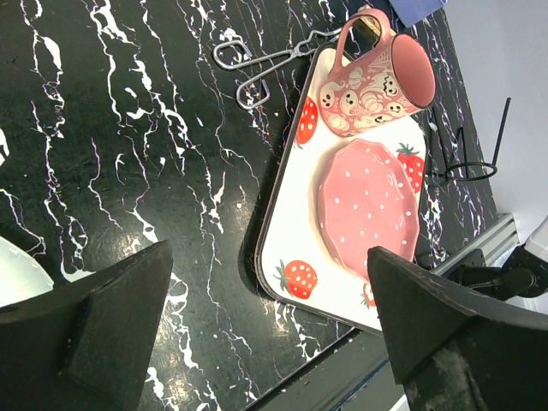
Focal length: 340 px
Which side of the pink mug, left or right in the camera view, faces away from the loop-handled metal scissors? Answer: right
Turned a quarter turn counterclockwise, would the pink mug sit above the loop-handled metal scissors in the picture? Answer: yes
